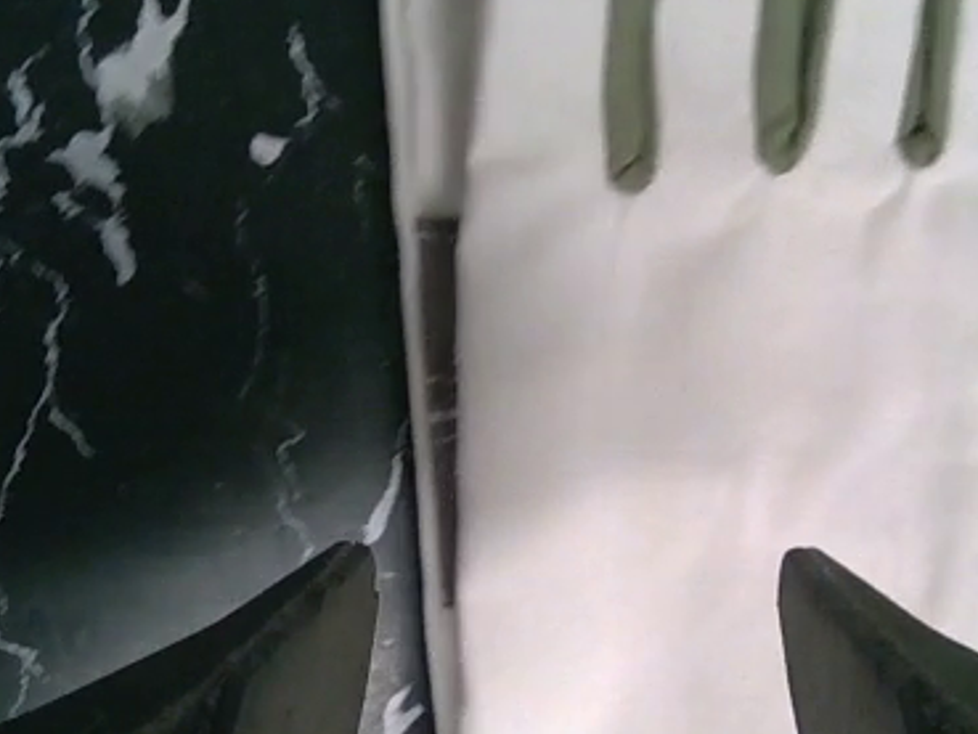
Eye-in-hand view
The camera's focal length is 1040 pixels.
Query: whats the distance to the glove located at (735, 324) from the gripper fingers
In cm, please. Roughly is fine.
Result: 9 centimeters
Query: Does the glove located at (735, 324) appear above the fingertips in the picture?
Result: yes
